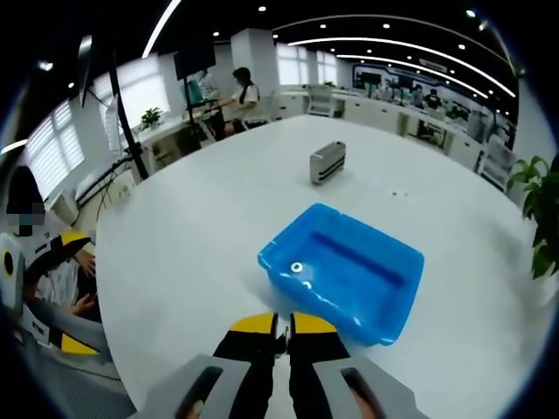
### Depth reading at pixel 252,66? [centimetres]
about 280.4 centimetres

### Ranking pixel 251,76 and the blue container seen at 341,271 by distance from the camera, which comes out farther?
pixel 251,76

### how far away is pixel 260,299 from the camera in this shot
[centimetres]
about 21.2 centimetres

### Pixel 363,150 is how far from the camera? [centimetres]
about 51.9 centimetres

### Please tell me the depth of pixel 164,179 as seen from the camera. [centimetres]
about 49.0 centimetres

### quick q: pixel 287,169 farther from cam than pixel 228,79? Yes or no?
no

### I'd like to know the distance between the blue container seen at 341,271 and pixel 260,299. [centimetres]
about 10.9 centimetres

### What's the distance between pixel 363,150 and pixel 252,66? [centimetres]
about 394.5 centimetres

